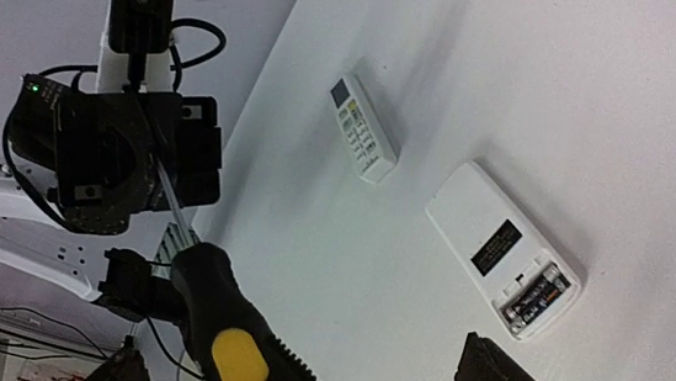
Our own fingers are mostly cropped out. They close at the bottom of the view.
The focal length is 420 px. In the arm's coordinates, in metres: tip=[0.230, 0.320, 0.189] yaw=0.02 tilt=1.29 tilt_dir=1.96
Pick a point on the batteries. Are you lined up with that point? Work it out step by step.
Batteries: pixel (533, 295)
Where the gripper would land, going straight down: (566, 371)
Offset right in the picture ≈ -0.005 m
Offset up in the picture ≈ 0.049 m
Picture right, in the arm's axes = (cos(yaw), sin(yaw)) = (cos(0.02), sin(0.02)) = (1.000, 0.020)
Picture up, in the arm's axes = (-sin(yaw), cos(yaw)) = (-0.020, 1.000)
Move = offset right * picture right + offset up * picture up = -0.005 * (1.000, 0.020) + 0.049 * (-0.020, 1.000) = (-0.006, 0.049) m
Goal = tip + move = (0.230, 0.320) + (-0.006, 0.049) = (0.224, 0.369) m
Length of the move = sqrt((-0.006)^2 + 0.049^2) = 0.049 m
Lined up (within 0.02 m)? 0.049 >= 0.02, so no
